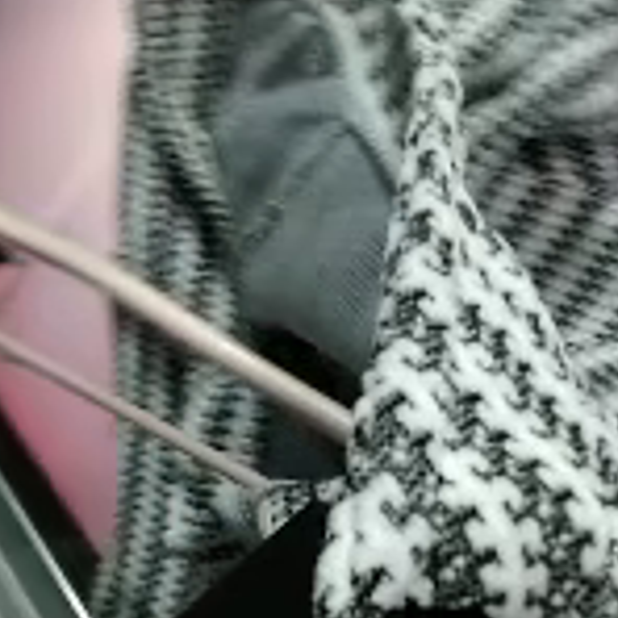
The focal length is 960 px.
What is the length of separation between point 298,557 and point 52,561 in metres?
0.377

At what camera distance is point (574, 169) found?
13.69 inches

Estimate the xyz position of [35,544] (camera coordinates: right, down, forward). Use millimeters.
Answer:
(-142, 122, 482)

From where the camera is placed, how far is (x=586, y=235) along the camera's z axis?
1.101ft

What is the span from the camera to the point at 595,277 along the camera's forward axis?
1.101 feet

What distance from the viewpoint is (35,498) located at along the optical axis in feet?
1.615

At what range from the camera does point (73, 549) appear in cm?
47.7

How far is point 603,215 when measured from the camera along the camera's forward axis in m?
0.334

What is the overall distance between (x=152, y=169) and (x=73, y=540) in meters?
0.231

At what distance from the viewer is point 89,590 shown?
1.528 feet

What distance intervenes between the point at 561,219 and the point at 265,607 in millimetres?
248

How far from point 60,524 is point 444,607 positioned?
0.403 metres

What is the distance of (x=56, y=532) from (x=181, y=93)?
258 millimetres

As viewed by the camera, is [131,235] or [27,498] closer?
[131,235]

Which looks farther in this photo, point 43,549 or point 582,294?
point 43,549

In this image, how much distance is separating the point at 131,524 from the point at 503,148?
0.189 meters

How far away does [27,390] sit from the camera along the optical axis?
0.512 metres

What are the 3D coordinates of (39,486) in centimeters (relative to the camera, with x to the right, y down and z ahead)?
(-14.2, 9.4, 49.5)

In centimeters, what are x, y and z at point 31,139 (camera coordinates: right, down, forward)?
(-15.1, -9.2, 52.3)

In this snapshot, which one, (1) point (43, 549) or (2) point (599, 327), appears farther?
(1) point (43, 549)

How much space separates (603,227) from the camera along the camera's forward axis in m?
0.334
